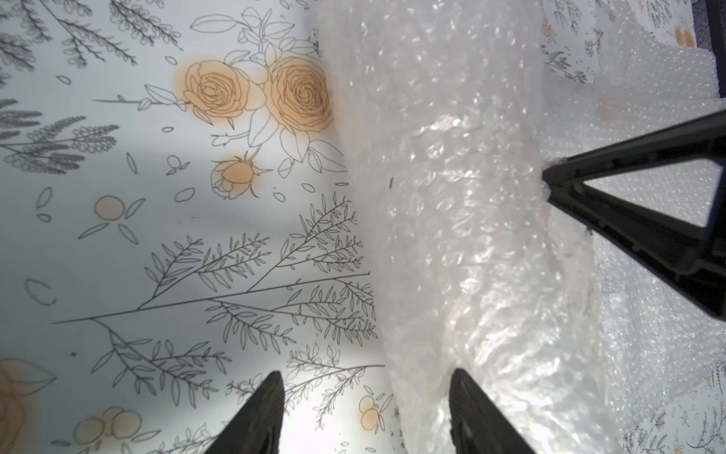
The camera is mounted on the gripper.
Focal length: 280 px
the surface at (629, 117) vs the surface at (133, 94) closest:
The surface at (133, 94)
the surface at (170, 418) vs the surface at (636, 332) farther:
The surface at (636, 332)
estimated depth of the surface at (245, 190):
13.1 cm
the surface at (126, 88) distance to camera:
11.4 cm
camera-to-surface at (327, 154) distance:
15.1 cm
